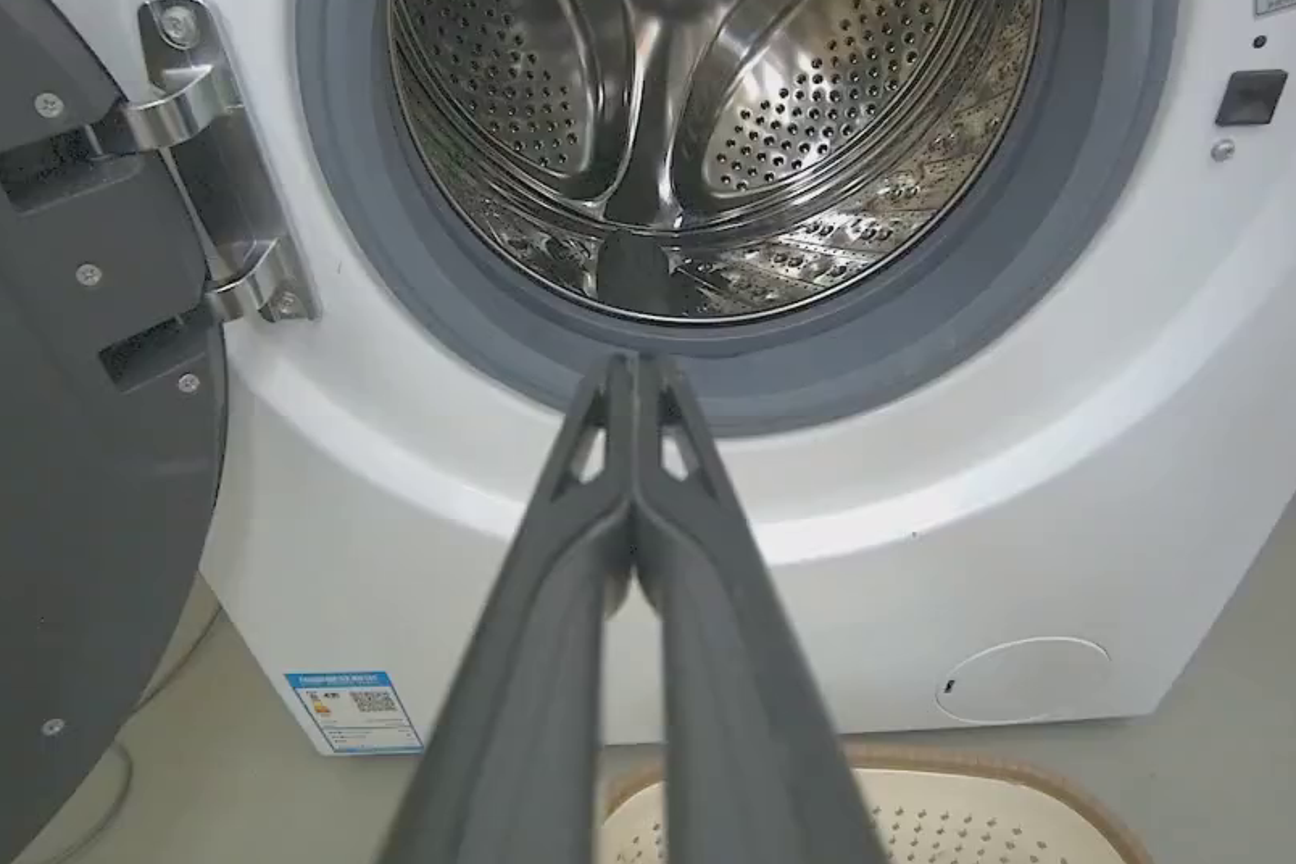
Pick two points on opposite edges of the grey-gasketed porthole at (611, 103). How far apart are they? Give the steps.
Real span ≈ 33.8 cm
Endpoints: (303, 103), (1159, 103)
Span in the image = 1159 - 303 = 856 px
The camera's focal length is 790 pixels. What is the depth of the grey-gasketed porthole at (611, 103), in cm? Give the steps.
Distance from the camera = focal length · real span / span in the image = 790 · 33.8 / 856 = 31.2 cm
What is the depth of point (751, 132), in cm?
71.2
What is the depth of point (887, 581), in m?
0.453
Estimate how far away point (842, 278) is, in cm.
45.6
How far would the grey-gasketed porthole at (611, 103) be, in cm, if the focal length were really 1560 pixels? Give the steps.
Distance from the camera = focal length · real span / span in the image = 1560 · 33.8 / 856 = 61.6 cm
